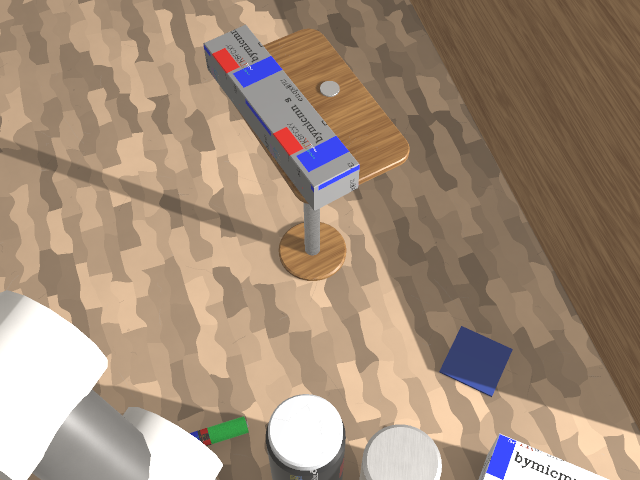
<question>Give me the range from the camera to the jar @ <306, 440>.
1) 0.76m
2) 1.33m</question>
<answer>1</answer>
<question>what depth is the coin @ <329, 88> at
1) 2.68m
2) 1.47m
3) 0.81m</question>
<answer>3</answer>
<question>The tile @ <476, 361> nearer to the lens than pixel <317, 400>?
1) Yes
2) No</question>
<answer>2</answer>
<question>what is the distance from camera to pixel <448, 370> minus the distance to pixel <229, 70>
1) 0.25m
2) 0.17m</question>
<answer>2</answer>
